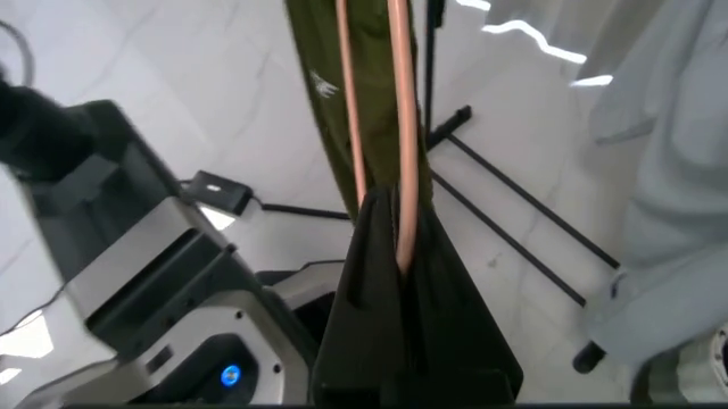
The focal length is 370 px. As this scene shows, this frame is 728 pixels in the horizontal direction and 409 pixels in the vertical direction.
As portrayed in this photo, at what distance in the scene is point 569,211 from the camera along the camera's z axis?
1.040m

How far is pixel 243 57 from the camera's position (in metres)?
1.477

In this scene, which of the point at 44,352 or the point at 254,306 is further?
the point at 44,352

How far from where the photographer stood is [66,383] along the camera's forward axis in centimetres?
31.6

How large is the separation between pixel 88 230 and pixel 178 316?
14.1cm

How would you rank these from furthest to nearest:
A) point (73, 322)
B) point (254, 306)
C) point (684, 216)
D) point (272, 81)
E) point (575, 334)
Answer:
1. point (272, 81)
2. point (73, 322)
3. point (575, 334)
4. point (684, 216)
5. point (254, 306)

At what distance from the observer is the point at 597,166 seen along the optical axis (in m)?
1.091

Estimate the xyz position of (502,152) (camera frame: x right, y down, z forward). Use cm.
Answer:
(44.2, -16.2, 115.8)

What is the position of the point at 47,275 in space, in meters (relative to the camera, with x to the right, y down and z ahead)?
(-1.013, 0.231, 1.162)

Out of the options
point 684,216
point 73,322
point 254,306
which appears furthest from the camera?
point 73,322

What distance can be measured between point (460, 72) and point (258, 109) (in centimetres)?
74.6

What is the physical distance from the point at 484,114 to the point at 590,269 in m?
0.584

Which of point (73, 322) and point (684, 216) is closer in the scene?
point (684, 216)

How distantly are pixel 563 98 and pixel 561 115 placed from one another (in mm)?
72

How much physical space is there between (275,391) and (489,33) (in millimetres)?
1461

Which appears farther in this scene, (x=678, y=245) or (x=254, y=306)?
(x=678, y=245)

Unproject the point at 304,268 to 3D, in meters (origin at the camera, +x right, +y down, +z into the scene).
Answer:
(-0.129, 0.145, 0.823)

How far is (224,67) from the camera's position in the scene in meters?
1.465

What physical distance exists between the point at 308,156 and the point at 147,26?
111.8cm

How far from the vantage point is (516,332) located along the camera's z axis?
0.918m

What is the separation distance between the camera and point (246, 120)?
1.326m

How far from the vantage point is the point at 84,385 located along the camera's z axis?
0.997ft

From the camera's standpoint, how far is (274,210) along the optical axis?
3.776ft
